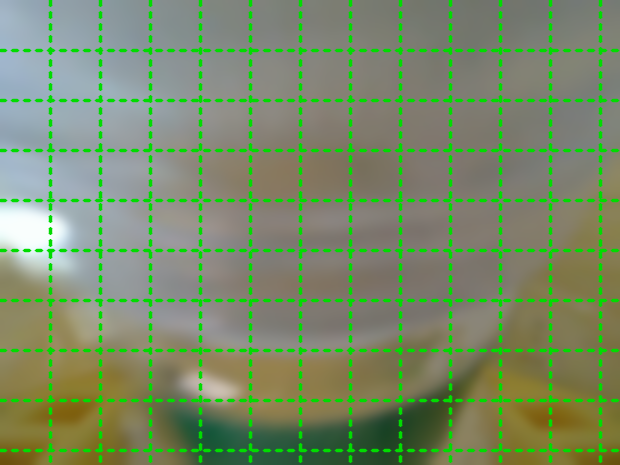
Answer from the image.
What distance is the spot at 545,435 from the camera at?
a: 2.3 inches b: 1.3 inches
a: 2.3 inches

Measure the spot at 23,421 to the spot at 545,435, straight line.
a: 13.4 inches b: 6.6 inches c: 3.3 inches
c: 3.3 inches

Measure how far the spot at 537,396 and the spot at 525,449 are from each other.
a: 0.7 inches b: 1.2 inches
a: 0.7 inches

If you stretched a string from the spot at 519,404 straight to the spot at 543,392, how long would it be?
0.2 inches.

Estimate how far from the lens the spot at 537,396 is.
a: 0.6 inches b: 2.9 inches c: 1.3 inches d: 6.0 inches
b: 2.9 inches

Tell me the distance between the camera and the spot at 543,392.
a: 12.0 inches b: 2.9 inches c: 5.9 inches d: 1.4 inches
b: 2.9 inches

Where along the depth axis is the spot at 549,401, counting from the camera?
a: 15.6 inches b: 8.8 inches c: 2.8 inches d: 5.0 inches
c: 2.8 inches

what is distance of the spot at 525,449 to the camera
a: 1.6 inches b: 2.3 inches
b: 2.3 inches

